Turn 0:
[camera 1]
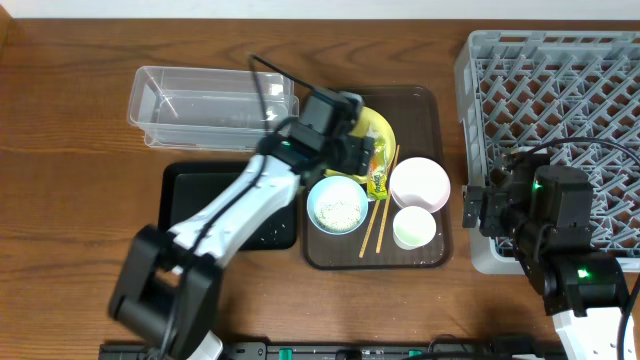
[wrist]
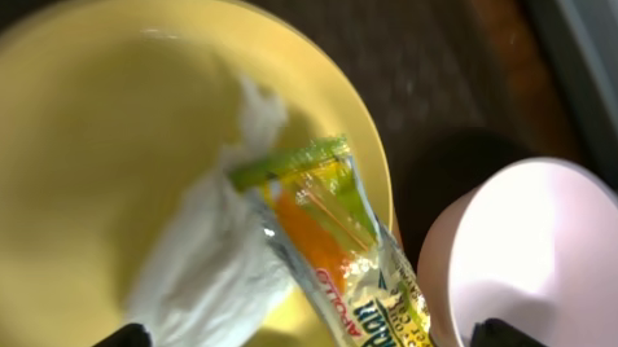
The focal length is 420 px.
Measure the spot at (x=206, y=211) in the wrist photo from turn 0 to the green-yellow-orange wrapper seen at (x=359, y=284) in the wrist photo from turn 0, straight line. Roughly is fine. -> 3 inches
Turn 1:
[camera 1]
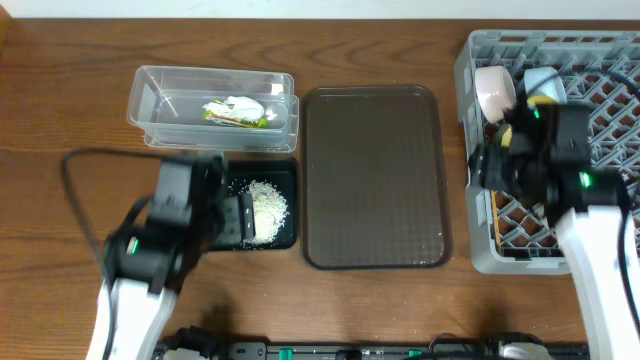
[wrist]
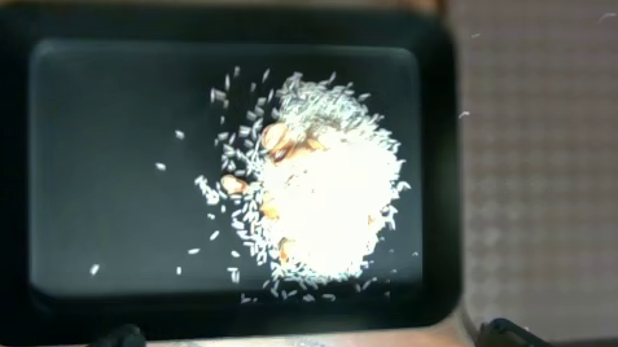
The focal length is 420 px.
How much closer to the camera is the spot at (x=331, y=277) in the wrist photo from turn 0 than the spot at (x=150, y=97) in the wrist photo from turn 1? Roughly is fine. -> 4 inches
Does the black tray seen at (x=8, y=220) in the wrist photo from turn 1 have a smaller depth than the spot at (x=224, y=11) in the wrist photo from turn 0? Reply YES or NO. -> NO
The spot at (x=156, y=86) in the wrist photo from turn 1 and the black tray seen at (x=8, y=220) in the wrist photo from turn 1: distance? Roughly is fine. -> 5 inches
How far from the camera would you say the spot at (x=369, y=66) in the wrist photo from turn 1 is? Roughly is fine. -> 11 inches
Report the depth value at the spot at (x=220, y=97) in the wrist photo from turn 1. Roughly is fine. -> 11 inches
